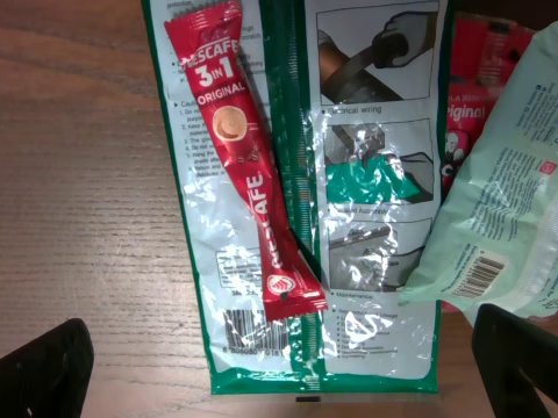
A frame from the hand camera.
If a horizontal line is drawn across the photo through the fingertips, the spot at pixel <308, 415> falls below it.
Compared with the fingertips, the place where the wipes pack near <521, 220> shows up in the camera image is higher.
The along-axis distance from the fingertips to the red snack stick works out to 106 millimeters.
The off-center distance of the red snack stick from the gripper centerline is 30 millimeters to the left.
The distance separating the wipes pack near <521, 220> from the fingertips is 132 millimeters.
